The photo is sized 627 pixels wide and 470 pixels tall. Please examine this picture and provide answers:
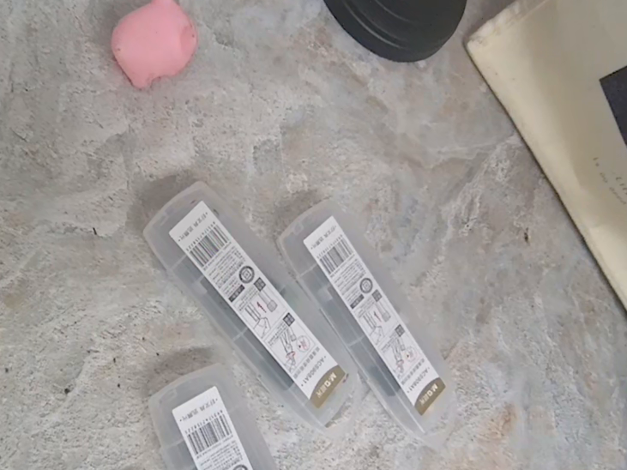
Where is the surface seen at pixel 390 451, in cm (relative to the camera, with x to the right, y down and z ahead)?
(4.1, 11.3, 31.3)

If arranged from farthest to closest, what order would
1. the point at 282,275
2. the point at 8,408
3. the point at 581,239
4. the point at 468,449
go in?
the point at 581,239 > the point at 468,449 > the point at 282,275 > the point at 8,408

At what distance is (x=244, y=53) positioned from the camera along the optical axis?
33.0 centimetres

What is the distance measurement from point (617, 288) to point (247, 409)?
29.2cm

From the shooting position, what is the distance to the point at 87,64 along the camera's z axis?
281 millimetres

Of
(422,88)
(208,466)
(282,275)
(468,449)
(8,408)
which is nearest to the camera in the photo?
(8,408)

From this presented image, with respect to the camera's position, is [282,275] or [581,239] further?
[581,239]

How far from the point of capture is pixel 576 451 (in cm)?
38.2

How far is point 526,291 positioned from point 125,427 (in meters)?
0.271

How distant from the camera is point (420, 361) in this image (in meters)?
0.316

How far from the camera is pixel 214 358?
0.908 feet

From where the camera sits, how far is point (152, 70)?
28.5 cm

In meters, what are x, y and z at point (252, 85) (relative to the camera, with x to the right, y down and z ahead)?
(-0.036, -0.075, 0.327)

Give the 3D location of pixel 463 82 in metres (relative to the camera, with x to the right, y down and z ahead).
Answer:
(0.095, -0.090, 0.412)

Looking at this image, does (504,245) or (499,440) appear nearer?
(499,440)

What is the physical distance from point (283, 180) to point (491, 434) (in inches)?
7.44

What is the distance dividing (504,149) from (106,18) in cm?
26.6

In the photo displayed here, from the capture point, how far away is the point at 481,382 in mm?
357

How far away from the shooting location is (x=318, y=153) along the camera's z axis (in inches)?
13.33

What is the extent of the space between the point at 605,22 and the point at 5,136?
1.069 ft

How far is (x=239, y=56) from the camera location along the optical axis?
0.328 m

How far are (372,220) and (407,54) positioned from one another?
10.5 centimetres

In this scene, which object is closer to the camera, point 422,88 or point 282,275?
point 282,275
